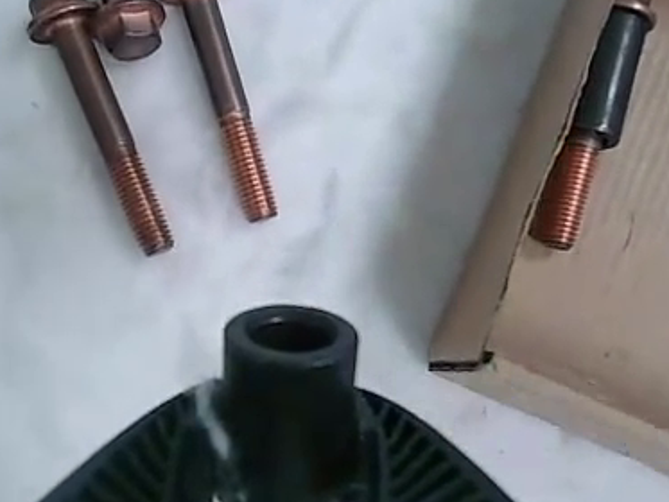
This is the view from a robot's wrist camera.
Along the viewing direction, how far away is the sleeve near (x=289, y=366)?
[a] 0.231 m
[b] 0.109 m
b

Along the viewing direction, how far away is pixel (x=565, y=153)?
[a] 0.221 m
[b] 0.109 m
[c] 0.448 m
a

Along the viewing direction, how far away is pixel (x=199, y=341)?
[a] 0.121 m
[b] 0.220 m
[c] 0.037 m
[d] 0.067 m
b

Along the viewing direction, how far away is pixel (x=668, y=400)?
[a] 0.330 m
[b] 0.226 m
b

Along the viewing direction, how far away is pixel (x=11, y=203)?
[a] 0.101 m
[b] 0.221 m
b

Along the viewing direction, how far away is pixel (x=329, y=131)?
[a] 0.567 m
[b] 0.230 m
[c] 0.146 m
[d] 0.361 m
b

